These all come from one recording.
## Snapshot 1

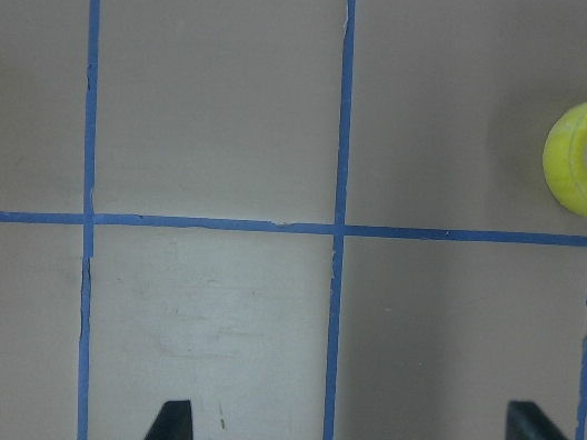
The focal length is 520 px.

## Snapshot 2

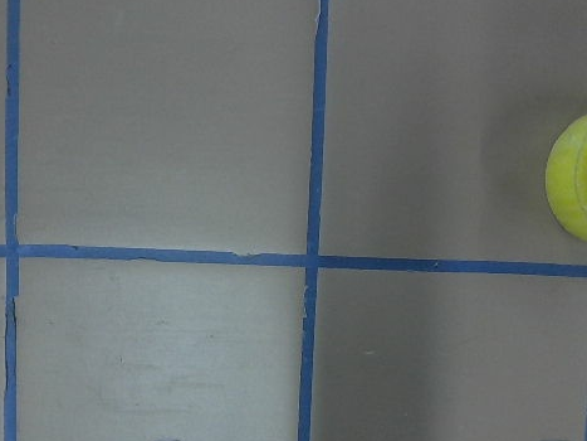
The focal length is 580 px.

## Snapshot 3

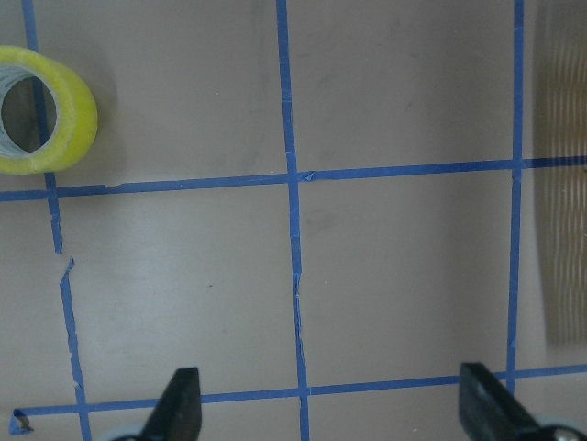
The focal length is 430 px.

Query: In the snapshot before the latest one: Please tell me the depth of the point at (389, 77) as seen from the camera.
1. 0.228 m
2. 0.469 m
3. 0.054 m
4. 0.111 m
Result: 2
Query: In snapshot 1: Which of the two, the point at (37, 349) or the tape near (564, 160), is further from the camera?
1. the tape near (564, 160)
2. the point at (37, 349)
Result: 2
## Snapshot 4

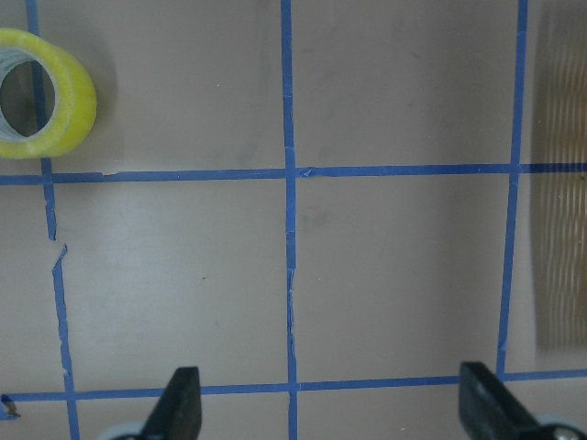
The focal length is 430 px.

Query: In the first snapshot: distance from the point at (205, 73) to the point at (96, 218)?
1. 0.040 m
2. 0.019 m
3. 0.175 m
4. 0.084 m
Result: 3
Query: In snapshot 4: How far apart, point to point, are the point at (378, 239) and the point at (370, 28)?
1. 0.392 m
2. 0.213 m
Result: 2
